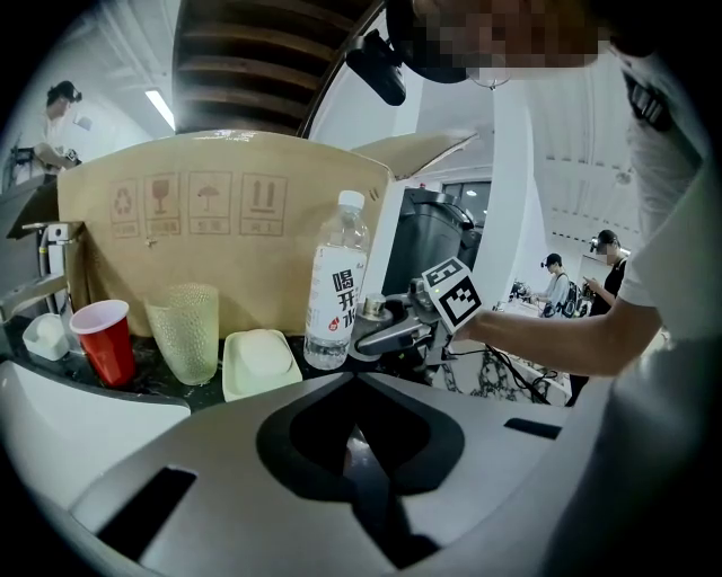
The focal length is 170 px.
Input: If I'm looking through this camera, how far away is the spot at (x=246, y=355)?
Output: About 18.5 cm
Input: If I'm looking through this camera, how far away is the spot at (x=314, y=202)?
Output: About 19.0 cm
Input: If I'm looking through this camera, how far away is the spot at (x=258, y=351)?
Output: About 19.8 cm
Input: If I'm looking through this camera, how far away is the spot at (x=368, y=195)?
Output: About 21.6 cm
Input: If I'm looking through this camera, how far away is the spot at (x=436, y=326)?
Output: About 22.2 cm
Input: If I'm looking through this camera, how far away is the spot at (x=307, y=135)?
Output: About 162.9 cm
